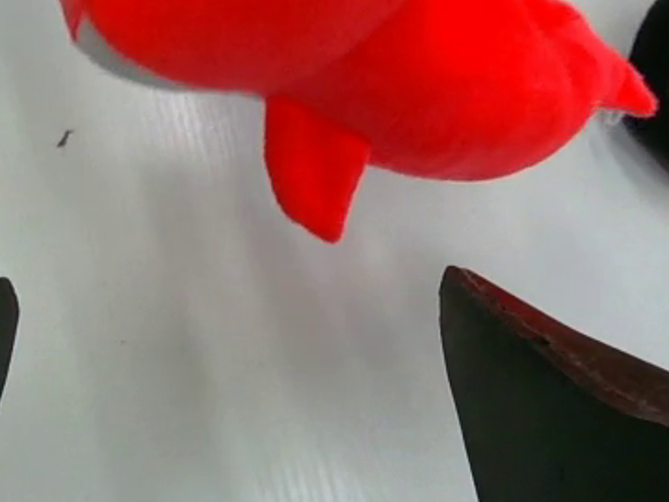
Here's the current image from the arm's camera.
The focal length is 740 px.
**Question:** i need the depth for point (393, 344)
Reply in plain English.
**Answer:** By my estimate, point (393, 344) is 38.9 centimeters from the camera.

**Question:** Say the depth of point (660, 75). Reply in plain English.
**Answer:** The depth of point (660, 75) is 40.2 centimeters.

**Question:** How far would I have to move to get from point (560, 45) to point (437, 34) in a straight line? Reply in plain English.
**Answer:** The distance from point (560, 45) to point (437, 34) is 5.9 centimeters.

